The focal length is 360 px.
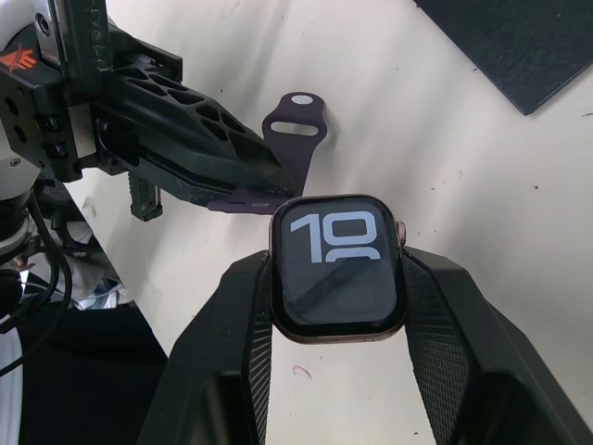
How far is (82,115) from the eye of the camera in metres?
0.12

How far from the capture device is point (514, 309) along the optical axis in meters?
0.12

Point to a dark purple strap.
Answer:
(279, 157)

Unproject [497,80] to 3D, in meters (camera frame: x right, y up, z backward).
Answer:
(0.070, 0.049, -0.126)

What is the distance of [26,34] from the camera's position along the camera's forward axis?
0.399 ft

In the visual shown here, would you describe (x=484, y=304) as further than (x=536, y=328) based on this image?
No

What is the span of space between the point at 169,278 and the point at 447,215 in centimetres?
19.7

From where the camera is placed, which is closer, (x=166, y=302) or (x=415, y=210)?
(x=415, y=210)

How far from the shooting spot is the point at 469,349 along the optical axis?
0.06 m

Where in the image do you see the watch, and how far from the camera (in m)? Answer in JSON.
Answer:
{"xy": [338, 270], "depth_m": 0.090}

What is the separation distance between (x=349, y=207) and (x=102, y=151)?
9.0 centimetres

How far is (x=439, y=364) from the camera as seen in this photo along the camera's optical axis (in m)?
0.07

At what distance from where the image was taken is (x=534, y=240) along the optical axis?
0.11 metres

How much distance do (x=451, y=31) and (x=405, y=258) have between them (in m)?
0.10

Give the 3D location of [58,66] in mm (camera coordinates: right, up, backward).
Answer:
(-72, 46, -108)

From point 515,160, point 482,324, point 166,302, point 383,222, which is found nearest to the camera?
point 482,324

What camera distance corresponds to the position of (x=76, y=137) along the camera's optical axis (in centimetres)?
12.0

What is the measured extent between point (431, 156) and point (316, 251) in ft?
0.24

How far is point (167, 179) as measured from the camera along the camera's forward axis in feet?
0.39
